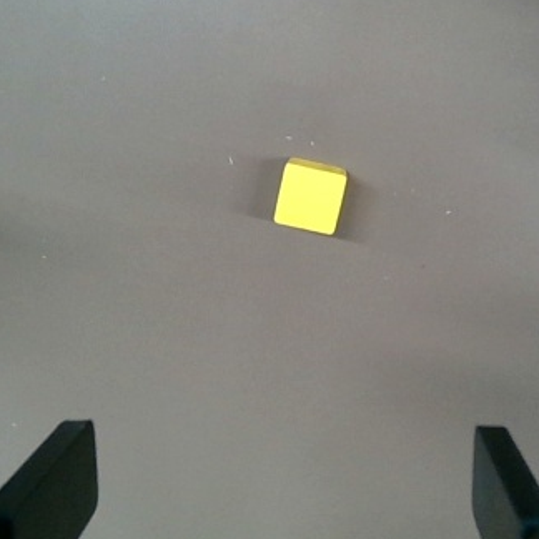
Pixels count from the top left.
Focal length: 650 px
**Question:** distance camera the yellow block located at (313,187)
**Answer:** 51 centimetres

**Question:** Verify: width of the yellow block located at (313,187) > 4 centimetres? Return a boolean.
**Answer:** True

